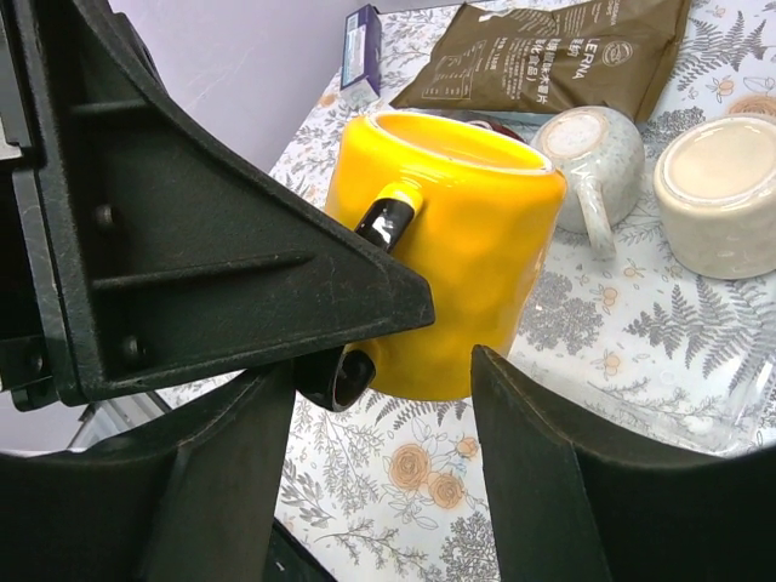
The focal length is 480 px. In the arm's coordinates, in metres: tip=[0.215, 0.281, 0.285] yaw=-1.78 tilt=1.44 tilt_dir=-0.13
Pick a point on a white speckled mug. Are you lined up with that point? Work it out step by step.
White speckled mug: at (594, 144)
Going straight down, the gripper lands at: (384, 357)
Offset right in the image ≈ 0.080 m
Offset up in the image ≈ 0.230 m
Image right, in the arm's axes = (cos(yaw), sin(yaw)) = (cos(-1.78), sin(-1.78)) = (-0.208, -0.978)
Image up, in the arm's axes = (-sin(yaw), cos(yaw)) = (0.978, -0.208)
Move = offset right · image right + offset up · image up = 0.080 · (-0.208, -0.978) + 0.230 · (0.978, -0.208) = (0.208, -0.126) m
New position = tip + move = (0.215, 0.281) + (0.208, -0.126) = (0.423, 0.155) m
Length of the move = √(0.208² + (-0.126)²) = 0.243 m
Lined up (within 0.02 m)? 0.243 ≥ 0.02, so no
